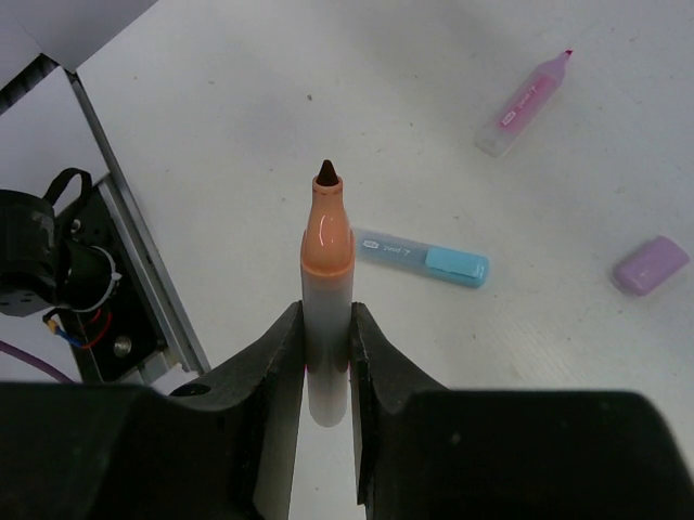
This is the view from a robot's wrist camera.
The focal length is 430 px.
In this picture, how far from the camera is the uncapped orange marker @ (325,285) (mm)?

113 mm

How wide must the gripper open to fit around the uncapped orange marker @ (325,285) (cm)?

1.4 cm

